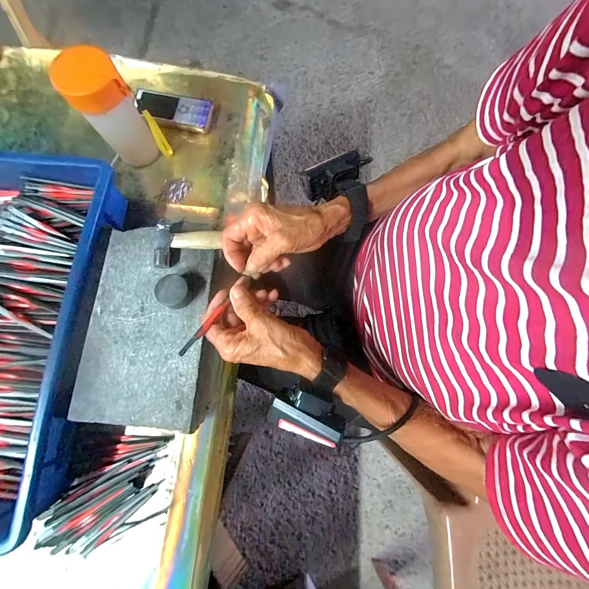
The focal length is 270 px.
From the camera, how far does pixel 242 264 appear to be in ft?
0.933

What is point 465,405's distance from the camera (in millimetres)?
218

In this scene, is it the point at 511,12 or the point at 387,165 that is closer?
the point at 387,165

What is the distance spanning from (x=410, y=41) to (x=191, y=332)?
1.618 m

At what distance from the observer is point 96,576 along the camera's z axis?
29.9 centimetres

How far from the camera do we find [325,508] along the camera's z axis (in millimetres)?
786

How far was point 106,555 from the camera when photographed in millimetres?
303

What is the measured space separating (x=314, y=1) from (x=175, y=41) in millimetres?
685

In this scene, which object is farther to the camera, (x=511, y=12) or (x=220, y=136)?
(x=511, y=12)

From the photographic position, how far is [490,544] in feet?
1.423

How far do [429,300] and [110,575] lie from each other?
17.84 inches

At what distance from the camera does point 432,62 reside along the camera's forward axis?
118.1 centimetres

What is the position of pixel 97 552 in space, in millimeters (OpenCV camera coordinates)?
(-221, 290, 303)

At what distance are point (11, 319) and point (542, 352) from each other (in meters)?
0.496

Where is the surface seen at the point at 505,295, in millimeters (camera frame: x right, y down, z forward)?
(144, 0, 183)

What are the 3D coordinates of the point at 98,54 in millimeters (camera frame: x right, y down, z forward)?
(-224, -276, 308)

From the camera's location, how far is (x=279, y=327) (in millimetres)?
250

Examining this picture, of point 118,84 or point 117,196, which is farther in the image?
point 117,196

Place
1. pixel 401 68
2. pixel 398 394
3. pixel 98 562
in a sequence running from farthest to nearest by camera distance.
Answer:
pixel 401 68, pixel 98 562, pixel 398 394

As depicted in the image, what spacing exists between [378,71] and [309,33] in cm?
37.1

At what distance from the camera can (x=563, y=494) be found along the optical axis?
0.166 metres

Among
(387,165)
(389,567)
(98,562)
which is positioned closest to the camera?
(98,562)

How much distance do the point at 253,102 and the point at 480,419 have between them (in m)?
0.553
